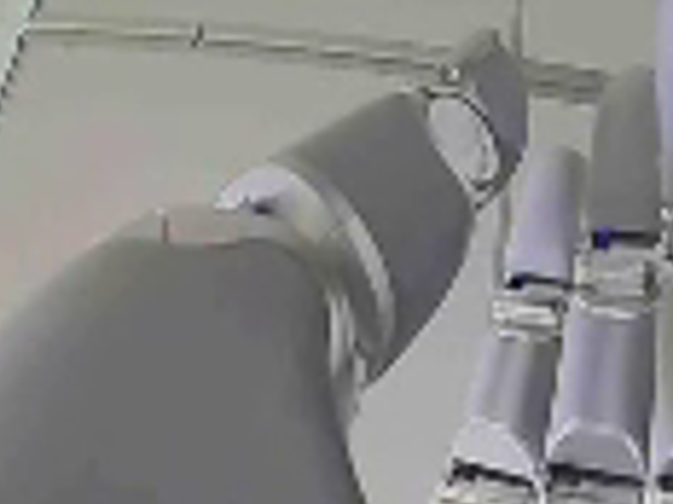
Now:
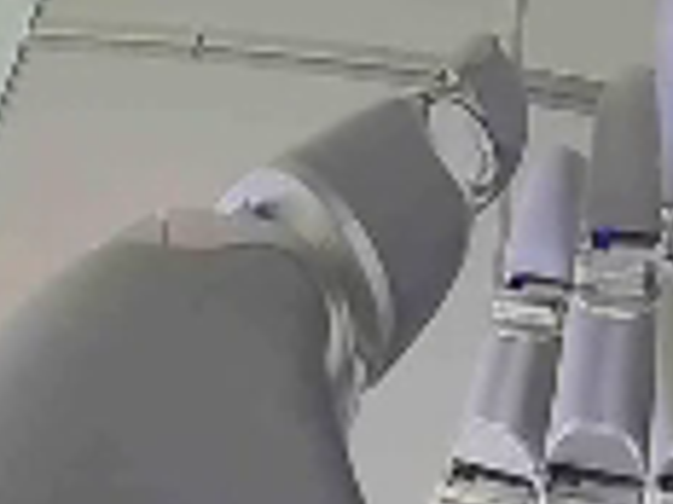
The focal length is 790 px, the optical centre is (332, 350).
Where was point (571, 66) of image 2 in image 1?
[570, 57]
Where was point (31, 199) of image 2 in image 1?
[31, 193]
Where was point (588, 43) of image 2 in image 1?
[588, 33]
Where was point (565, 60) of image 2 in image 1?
[565, 51]
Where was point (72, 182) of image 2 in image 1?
[72, 175]
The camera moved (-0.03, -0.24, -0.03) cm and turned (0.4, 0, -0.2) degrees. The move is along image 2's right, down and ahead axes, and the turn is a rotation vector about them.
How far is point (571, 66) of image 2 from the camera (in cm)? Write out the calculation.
Same point in image 1: (570, 57)
Lens distortion: too large to triangulate
Depth ~ 111.0 cm
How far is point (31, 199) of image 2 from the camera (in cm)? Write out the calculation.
Same point in image 1: (31, 193)
Lens distortion: too large to triangulate
Depth ~ 112.9 cm
